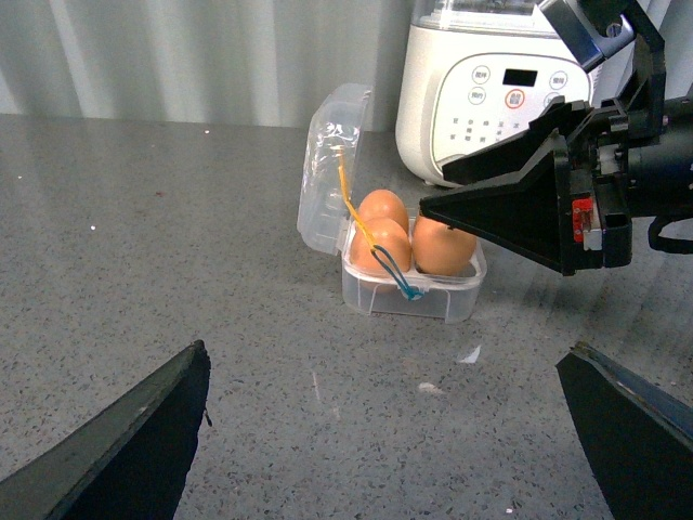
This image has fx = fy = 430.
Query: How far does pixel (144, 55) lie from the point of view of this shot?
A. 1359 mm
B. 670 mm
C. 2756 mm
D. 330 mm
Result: B.
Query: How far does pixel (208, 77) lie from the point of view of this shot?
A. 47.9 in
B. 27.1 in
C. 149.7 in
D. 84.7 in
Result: B.
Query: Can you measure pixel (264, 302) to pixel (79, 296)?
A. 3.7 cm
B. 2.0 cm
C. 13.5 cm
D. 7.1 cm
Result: C.
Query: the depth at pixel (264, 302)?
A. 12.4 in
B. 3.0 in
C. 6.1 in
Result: A.
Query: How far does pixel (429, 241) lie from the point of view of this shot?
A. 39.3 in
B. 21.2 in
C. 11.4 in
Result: C.
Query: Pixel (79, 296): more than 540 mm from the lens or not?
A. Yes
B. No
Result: B.
